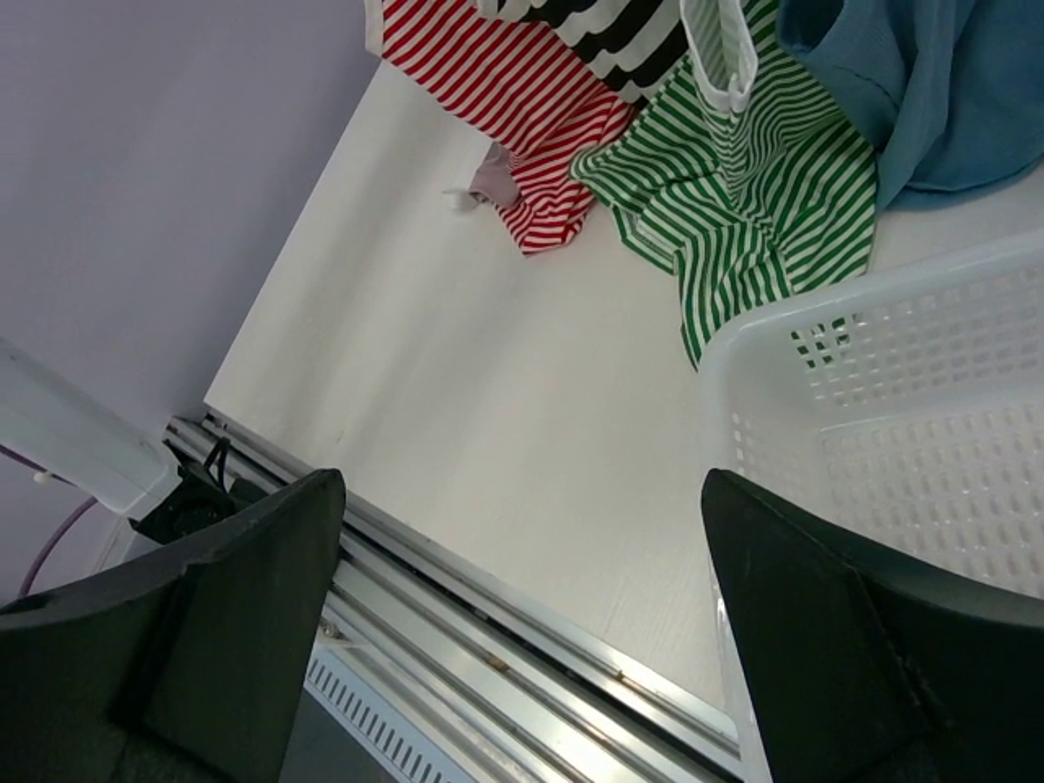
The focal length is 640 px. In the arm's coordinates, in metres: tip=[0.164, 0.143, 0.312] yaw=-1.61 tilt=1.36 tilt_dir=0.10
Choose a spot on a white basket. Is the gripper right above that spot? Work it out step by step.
White basket: pixel (878, 398)
Going straight down, the gripper lands at: (792, 614)
Error right in the image: about 0.073 m
Error up in the image: about 0.115 m
Image right, in the arm's axes = (cos(yaw), sin(yaw)) = (cos(-1.61), sin(-1.61)) = (-0.039, -0.999)
Image up, in the arm's axes = (-sin(yaw), cos(yaw)) = (0.999, -0.039)
Move = error right * image right + error up * image up = 0.073 * (-0.039, -0.999) + 0.115 * (0.999, -0.039) = (0.112, -0.077) m
New position = tip + move = (0.164, 0.143) + (0.112, -0.077) = (0.276, 0.066) m
Length of the move = sqrt(0.112^2 + (-0.077)^2) = 0.136 m
Lined up (within 0.02 m)? 0.136 >= 0.02, so no
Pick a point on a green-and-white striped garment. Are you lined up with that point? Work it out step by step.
Green-and-white striped garment: pixel (744, 196)
Going straight down, the gripper lands at: (792, 614)
Error right in the image: about 0.029 m, after correcting for the viewing angle (in raw pixels, the point is left of the landing spot)
Error up in the image: about 0.244 m
Image right, in the arm's axes = (cos(yaw), sin(yaw)) = (cos(-1.61), sin(-1.61)) = (-0.039, -0.999)
Image up, in the arm's axes = (-sin(yaw), cos(yaw)) = (0.999, -0.039)
Move = error right * image right + error up * image up = 0.029 * (-0.039, -0.999) + 0.244 * (0.999, -0.039) = (0.243, -0.038) m
New position = tip + move = (0.164, 0.143) + (0.243, -0.038) = (0.407, 0.105) m
Length of the move = sqrt(0.243^2 + (-0.038)^2) = 0.246 m
Lined up (within 0.02 m)? 0.246 >= 0.02, so no
